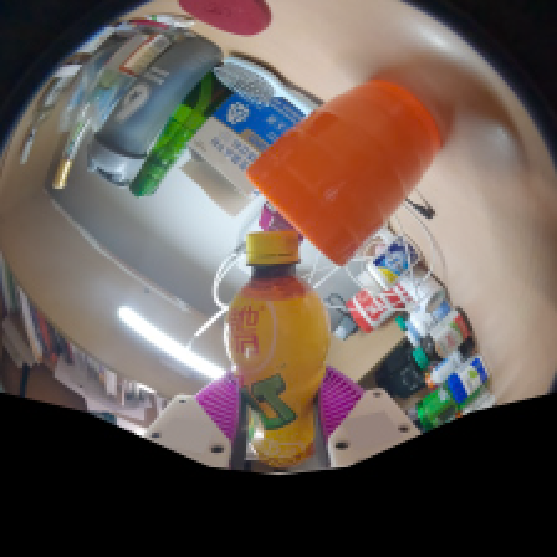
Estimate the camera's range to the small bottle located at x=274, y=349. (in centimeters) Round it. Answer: Roughly 9 cm.
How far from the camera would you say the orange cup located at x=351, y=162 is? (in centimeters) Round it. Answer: Roughly 8 cm.
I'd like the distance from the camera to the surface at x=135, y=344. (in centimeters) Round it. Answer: Roughly 31 cm.
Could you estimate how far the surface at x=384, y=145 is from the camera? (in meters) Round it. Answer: Roughly 0.08 m.
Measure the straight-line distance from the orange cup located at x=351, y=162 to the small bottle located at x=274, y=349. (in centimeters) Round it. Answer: Roughly 9 cm.
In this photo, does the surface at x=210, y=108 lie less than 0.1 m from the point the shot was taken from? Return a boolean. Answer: False
